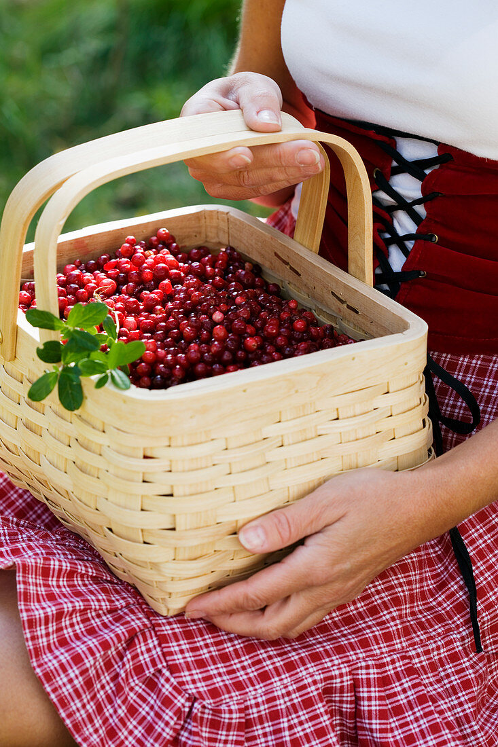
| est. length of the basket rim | 26 cm |
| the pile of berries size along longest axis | 25 cm |
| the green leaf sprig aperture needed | 8 cm |
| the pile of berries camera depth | 87 cm |
